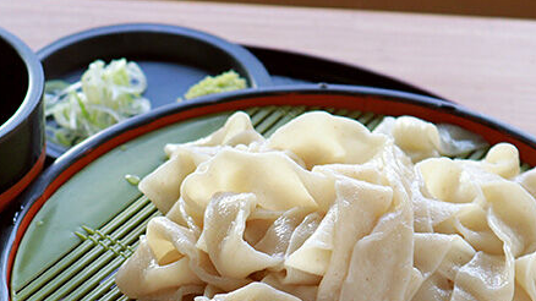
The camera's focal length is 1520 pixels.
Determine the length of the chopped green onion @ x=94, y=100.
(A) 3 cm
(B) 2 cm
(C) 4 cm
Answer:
C
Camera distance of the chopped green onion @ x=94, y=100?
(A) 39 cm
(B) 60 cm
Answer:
B
